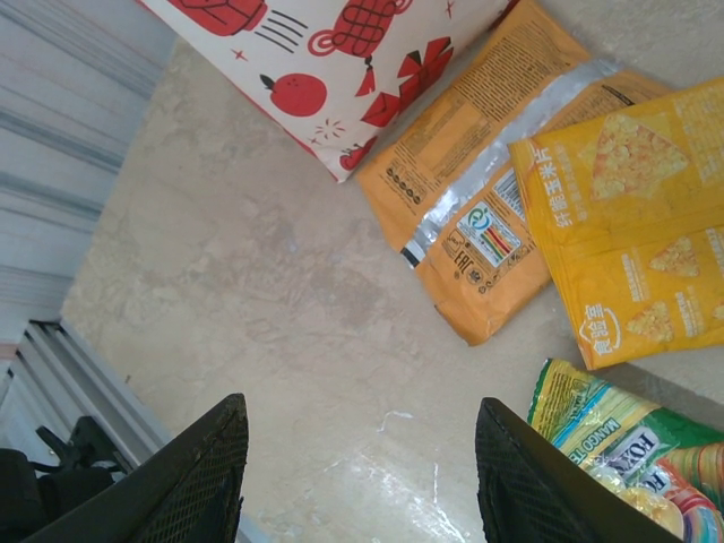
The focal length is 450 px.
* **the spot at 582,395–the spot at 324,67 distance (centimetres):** 23.2
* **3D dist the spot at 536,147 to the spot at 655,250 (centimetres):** 8.3
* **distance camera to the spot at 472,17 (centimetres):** 29.5
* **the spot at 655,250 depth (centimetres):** 22.2
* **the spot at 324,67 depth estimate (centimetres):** 26.5
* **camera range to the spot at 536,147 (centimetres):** 25.5
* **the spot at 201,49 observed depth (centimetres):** 22.9
